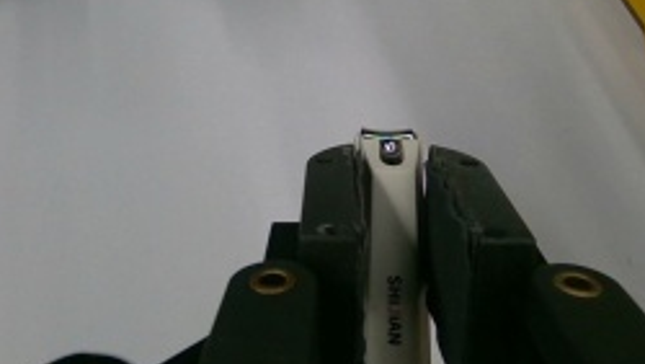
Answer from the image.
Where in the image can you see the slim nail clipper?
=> (396, 267)
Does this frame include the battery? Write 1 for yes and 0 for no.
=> 0
